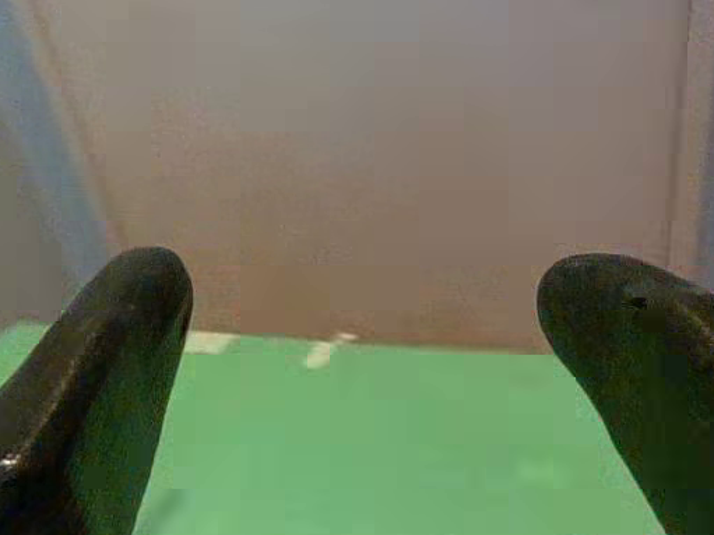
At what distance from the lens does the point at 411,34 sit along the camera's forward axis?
0.730 meters

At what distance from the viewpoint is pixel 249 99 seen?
0.814 metres

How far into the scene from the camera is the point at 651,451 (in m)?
0.082

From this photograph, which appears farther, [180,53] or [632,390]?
[180,53]

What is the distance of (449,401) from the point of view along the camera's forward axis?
1.274ft

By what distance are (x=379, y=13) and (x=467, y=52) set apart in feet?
0.411

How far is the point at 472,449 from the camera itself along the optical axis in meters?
0.348

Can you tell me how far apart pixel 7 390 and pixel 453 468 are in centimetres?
30.7

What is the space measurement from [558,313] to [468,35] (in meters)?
0.696

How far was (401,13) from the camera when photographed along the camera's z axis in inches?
28.33

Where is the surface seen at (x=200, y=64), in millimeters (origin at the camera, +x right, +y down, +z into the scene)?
(-230, -297, 806)

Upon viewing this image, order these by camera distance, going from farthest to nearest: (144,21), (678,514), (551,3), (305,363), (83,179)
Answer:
(83,179)
(144,21)
(551,3)
(305,363)
(678,514)

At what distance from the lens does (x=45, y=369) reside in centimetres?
6.4

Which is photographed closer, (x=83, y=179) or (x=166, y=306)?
(x=166, y=306)

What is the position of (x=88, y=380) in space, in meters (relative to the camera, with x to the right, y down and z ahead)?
(-0.031, 0.013, 0.064)

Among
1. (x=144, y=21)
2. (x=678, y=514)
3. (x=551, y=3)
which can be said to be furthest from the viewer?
(x=144, y=21)

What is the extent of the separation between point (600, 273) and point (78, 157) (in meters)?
0.974

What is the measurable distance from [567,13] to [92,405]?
0.754 m

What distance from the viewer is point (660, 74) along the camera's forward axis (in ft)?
2.286

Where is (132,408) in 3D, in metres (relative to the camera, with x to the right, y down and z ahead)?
(-0.030, 0.019, 0.074)

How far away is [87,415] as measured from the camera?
6.3 centimetres

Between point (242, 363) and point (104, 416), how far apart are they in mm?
396
